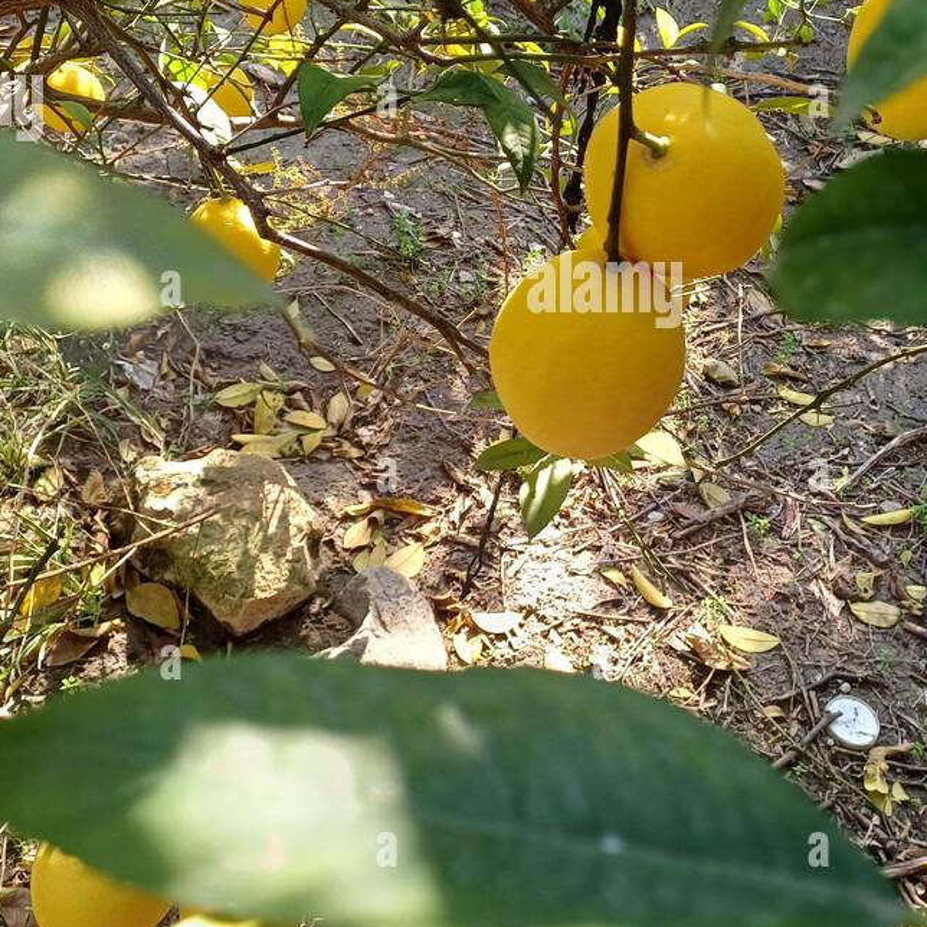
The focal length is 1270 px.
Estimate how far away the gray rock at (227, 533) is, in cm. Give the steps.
Edges: (235, 452), (235, 639)
True size ≈ 23.1 cm
Size in the image = 639 − 452 = 187 px
Depth = focal length × true size / size in the image = 1270 × 23.1 / 187 = 156.9 cm
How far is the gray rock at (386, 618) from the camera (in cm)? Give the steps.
Edges: (325, 652), (447, 653)
True size ≈ 14.6 cm
Size in the image = √((447 − 325)² + (653 − 652)²) = 122 px
Depth = focal length × true size / size in the image = 1270 × 14.6 / 122 = 152.0 cm
